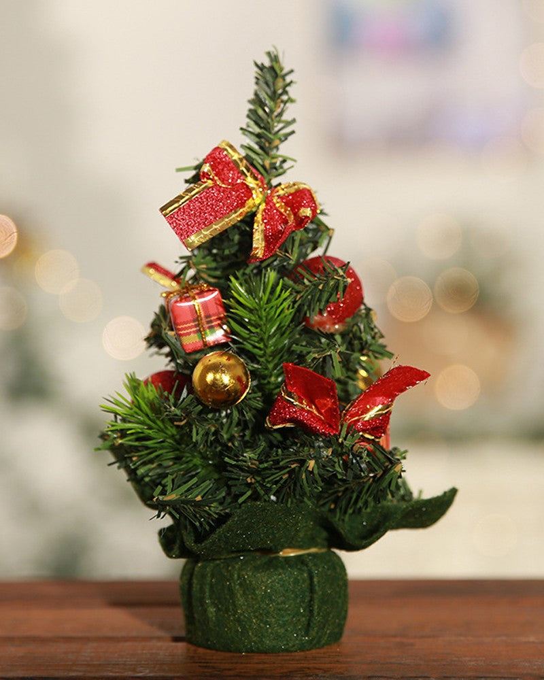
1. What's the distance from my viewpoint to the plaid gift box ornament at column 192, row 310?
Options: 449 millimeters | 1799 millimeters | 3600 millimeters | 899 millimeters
449 millimeters
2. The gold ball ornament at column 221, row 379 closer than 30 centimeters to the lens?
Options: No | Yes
No
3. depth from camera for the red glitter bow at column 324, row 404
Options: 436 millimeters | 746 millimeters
436 millimeters
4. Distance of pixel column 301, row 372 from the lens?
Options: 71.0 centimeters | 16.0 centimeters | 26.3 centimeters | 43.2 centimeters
43.2 centimeters
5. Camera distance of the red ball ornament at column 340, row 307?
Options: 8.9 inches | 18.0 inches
18.0 inches
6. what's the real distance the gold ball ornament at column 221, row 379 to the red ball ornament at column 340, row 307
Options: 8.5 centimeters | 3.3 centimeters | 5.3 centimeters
5.3 centimeters
